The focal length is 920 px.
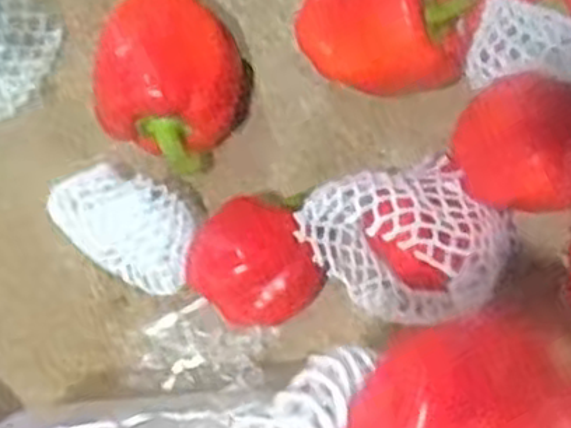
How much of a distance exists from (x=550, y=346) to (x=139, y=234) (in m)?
0.357

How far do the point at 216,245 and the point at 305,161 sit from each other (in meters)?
0.104

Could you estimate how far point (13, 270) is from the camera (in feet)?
2.288

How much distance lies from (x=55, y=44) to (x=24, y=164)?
0.094m

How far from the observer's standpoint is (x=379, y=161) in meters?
0.652

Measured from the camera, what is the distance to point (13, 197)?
2.309 ft

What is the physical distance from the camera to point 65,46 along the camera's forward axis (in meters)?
0.731

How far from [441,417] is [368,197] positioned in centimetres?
23.8

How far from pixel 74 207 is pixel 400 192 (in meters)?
0.239

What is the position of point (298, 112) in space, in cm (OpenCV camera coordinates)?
(1.3, -7.2, 67.4)

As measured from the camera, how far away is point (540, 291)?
584 millimetres

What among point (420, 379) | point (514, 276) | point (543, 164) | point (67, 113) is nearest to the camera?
point (420, 379)

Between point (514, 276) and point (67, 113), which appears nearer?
point (514, 276)

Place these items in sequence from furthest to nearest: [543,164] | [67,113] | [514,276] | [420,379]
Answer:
[67,113] > [514,276] > [543,164] > [420,379]

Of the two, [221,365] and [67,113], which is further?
[67,113]

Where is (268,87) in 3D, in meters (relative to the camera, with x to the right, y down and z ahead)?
(-0.009, -0.090, 0.682)

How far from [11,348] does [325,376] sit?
0.413 m

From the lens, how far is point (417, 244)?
50.0 centimetres

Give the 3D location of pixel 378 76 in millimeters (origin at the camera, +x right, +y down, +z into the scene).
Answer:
(63, -89, 605)

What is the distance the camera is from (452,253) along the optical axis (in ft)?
1.659

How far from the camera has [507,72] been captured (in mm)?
508

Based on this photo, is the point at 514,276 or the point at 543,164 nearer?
the point at 543,164

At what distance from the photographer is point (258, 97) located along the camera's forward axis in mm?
682
